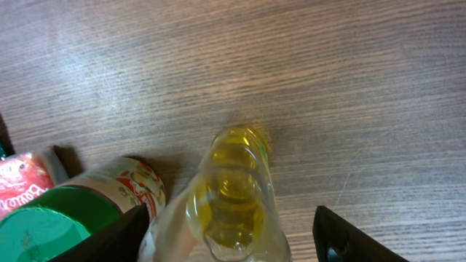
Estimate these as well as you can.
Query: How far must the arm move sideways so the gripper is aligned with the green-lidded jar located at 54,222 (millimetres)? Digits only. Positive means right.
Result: -87
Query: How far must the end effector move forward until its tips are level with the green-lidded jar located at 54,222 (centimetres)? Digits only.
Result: 1.4
